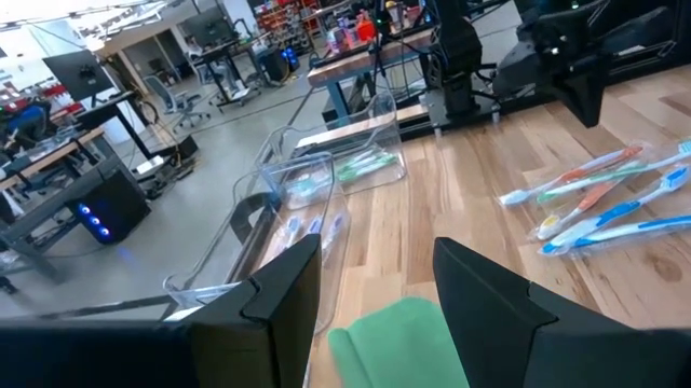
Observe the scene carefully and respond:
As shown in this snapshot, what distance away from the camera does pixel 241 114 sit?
210.33 inches

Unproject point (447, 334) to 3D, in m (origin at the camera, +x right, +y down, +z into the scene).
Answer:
(0.094, 0.130, 0.328)

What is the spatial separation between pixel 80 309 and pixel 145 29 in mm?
4213

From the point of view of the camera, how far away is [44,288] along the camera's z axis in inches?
114.60

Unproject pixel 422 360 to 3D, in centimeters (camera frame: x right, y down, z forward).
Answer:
(6.7, 14.6, 31.1)

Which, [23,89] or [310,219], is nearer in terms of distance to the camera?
[310,219]

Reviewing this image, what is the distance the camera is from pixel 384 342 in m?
0.339

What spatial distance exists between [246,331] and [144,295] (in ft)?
8.768

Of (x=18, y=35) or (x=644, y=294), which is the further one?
(x=18, y=35)

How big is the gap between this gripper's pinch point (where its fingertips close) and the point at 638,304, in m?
0.305

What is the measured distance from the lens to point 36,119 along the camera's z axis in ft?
10.421

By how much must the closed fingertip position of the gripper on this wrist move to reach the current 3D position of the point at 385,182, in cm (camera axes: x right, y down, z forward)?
(5.5, -4.3, 49.0)

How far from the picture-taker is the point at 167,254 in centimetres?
265.8

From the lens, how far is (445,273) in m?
0.096

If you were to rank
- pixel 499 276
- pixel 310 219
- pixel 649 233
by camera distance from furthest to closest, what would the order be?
1. pixel 310 219
2. pixel 649 233
3. pixel 499 276

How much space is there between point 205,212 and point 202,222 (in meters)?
0.163

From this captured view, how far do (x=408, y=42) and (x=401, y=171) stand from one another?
1.177 m

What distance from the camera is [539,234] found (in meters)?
0.385

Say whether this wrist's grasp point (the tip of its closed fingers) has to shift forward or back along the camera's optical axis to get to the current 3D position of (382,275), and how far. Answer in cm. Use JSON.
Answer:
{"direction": "forward", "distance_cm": 31.6}

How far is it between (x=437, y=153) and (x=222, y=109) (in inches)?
235.57

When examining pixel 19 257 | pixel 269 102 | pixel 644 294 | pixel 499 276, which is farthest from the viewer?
pixel 269 102

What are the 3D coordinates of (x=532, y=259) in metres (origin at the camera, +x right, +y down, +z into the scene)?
(0.195, 0.066, 0.365)

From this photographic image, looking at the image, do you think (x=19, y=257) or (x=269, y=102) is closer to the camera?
(x=19, y=257)

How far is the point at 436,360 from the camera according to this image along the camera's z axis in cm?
30.8

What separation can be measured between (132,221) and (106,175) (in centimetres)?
48.3

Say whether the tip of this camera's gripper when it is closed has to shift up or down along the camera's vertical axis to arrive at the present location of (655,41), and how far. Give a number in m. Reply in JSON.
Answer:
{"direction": "up", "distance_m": 0.166}

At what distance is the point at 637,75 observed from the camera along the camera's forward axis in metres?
0.589
